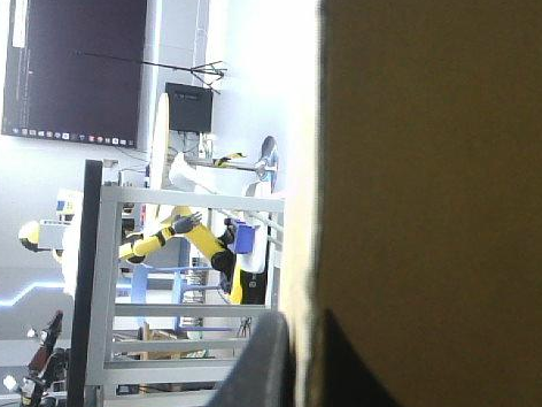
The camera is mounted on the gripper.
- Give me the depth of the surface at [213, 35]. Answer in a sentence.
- It's about 6.07 m away.
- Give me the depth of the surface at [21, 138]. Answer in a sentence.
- It's about 5.68 m away.
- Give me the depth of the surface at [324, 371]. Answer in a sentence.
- It's about 0.09 m away.
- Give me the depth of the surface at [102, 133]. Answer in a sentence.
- It's about 5.88 m away.
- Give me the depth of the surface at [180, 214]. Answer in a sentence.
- It's about 3.60 m away.
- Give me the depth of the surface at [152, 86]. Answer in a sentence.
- It's about 5.97 m away.
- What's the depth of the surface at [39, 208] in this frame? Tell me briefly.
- Looks like 5.81 m.
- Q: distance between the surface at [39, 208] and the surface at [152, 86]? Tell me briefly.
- Roughly 1.67 m in a straight line.
